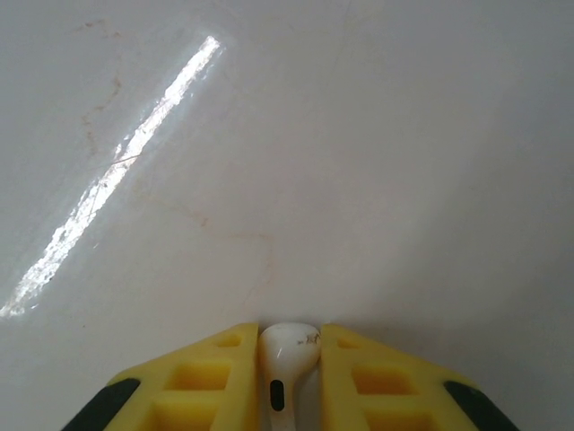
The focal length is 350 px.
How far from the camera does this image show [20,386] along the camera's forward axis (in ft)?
0.305

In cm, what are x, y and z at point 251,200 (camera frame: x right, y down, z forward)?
(-0.9, -0.4, 9.3)

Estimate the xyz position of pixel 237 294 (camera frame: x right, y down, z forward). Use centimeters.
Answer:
(-1.2, 2.1, 9.3)

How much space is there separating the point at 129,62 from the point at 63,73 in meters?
0.018

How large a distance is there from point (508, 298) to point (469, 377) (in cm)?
2.4

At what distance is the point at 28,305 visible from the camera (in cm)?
9.3

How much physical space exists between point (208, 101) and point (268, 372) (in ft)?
0.231

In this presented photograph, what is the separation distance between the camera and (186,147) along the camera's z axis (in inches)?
3.68

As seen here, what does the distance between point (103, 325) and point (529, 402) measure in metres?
0.116

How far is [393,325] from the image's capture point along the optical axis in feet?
0.306

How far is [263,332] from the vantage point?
0.087 meters

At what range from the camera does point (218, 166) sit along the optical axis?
0.093 m

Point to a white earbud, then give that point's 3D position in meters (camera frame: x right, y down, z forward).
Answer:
[289,348], at (0.001, 0.032, 0.082)

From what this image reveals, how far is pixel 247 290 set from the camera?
9.3 cm

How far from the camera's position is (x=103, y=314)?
0.306 feet
